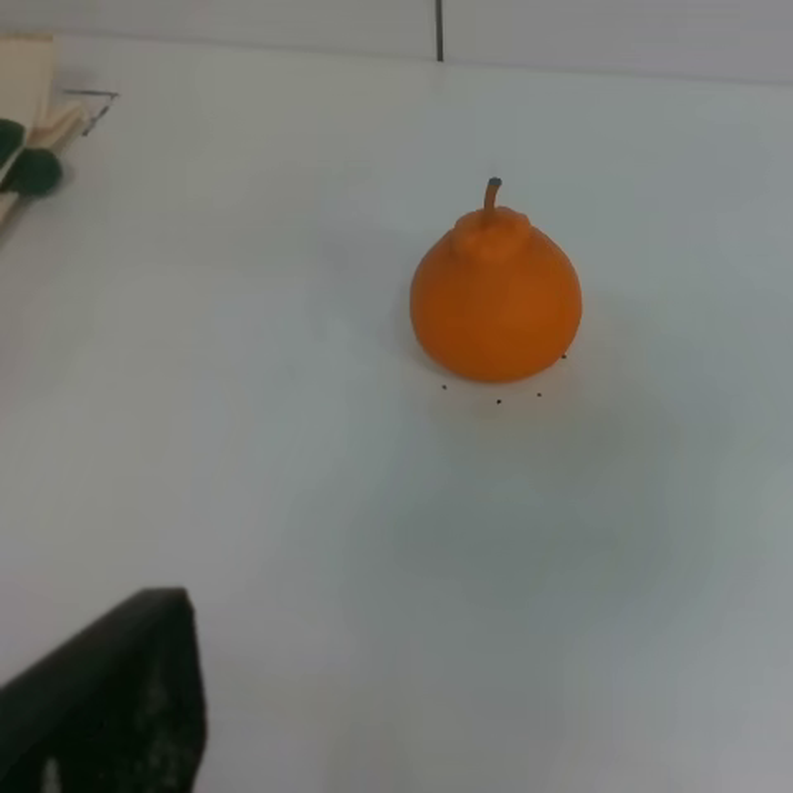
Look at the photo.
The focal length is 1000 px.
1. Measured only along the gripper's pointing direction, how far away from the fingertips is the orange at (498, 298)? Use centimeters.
34.6 cm
